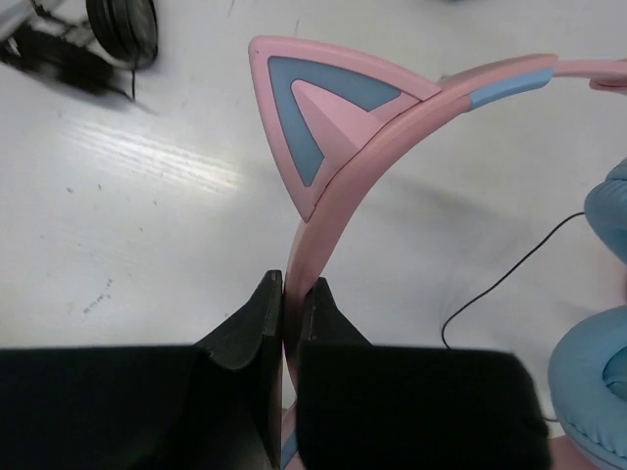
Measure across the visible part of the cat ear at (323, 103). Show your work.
Real size ≈ 4.2 cm
Endpoints: (258, 37), (363, 145)
Size in pixels = √((363 − 258)² + (145 − 37)²) = 151 px
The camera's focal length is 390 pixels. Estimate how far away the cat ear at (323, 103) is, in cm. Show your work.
Depth = focal length × real size ÷ size in pixels = 390 × 4.2 ÷ 151 = 10.8 cm
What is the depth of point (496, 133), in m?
0.431
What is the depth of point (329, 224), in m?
0.120
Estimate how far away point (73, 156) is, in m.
0.352
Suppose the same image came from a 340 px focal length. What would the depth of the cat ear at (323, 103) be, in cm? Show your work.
Depth = focal length × real size ÷ size in pixels = 340 × 4.2 ÷ 151 = 9.5 cm
